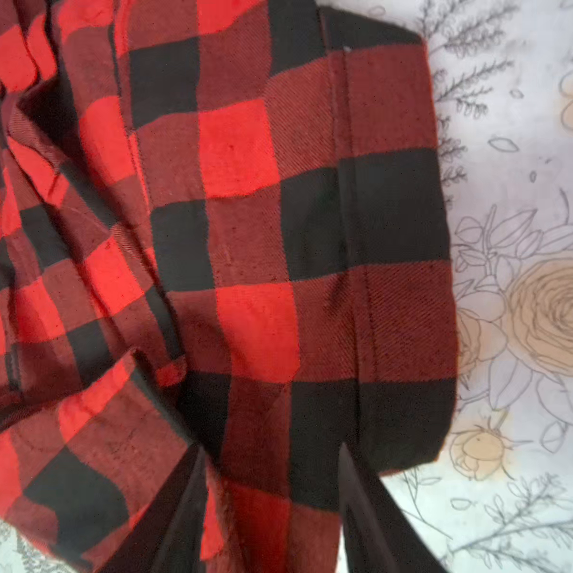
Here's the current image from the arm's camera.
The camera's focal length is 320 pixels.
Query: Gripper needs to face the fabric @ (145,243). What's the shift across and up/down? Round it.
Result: Left 6 centimeters, then up 3 centimeters
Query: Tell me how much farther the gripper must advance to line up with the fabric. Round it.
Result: ~10 centimeters
